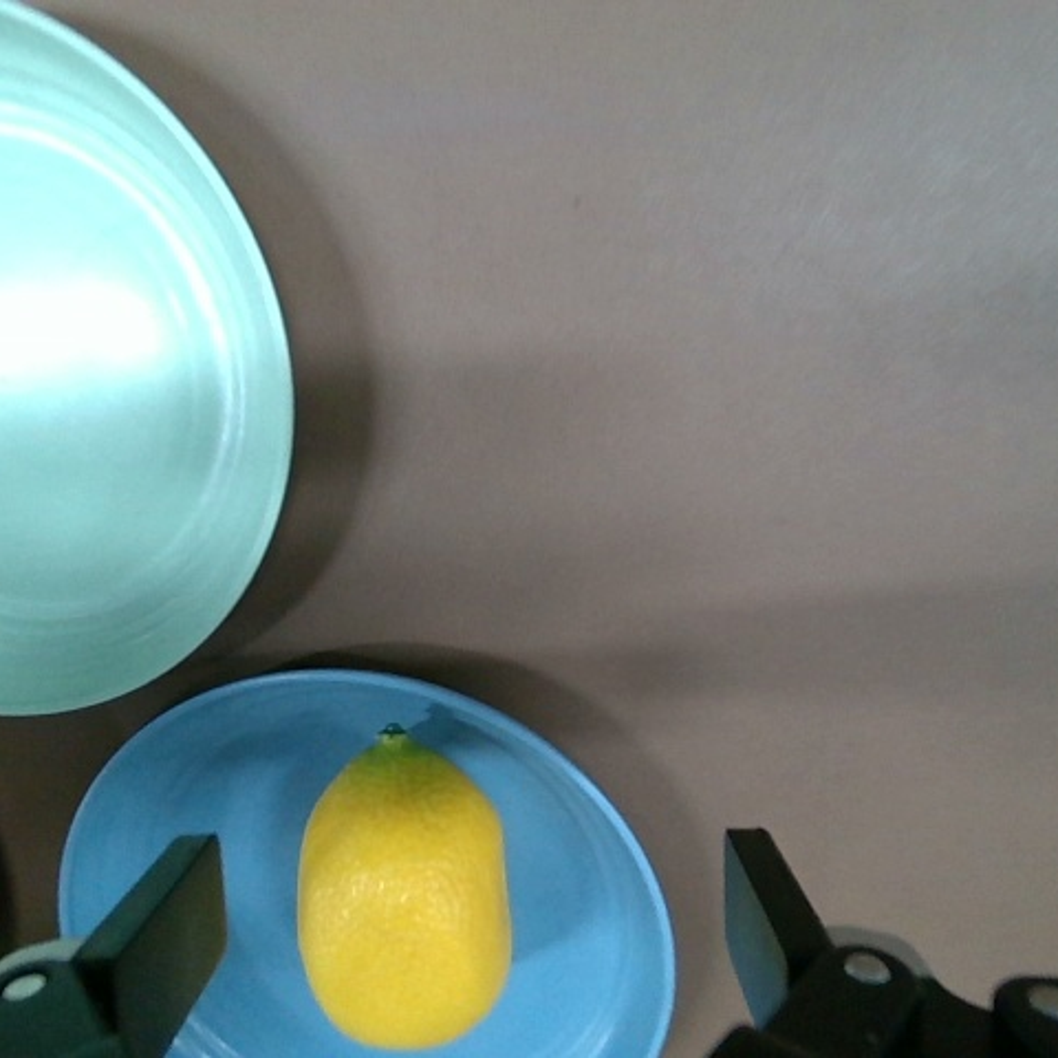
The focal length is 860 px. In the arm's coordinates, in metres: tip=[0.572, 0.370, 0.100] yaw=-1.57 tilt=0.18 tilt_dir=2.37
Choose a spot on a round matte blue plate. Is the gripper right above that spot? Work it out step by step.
Round matte blue plate: at (580, 882)
Going straight down, the gripper lands at: (532, 657)
Gap right in the picture ≈ 0.015 m
Gap up in the picture ≈ -0.069 m
Picture right, in the arm's axes = (cos(yaw), sin(yaw)) = (cos(-1.57), sin(-1.57)) = (0.001, -1.000)
Picture up, in the arm's axes = (-sin(yaw), cos(yaw)) = (1.000, 0.001)
Move = gap right · picture right + gap up · picture up = 0.015 · (0.001, -1.000) + (-0.069) · (1.000, 0.001) = (-0.069, -0.015) m
New position = tip + move = (0.572, 0.370) + (-0.069, -0.015) = (0.503, 0.355) m
Length of the move = √((-0.069)² + (-0.015)²) = 0.071 m
Lined up (within 0.02 m)? 0.071 ≥ 0.02, so no
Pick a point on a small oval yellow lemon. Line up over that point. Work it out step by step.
Small oval yellow lemon: at (404, 920)
Going straight down, the gripper lands at: (532, 657)
Gap right in the picture ≈ -0.026 m
Gap up in the picture ≈ -0.048 m
Picture right, in the arm's axes = (cos(yaw), sin(yaw)) = (cos(-1.57), sin(-1.57)) = (0.001, -1.000)
Picture up, in the arm's axes = (-sin(yaw), cos(yaw)) = (1.000, 0.001)
Move = gap right · picture right + gap up · picture up = -0.026 · (0.001, -1.000) + (-0.048) · (1.000, 0.001) = (-0.048, 0.026) m
New position = tip + move = (0.572, 0.370) + (-0.048, 0.026) = (0.524, 0.396) m
Length of the move = √((-0.048)² + 0.026²) = 0.055 m
Lined up before moving (within 0.02 m)? 0.055 ≥ 0.02, so no
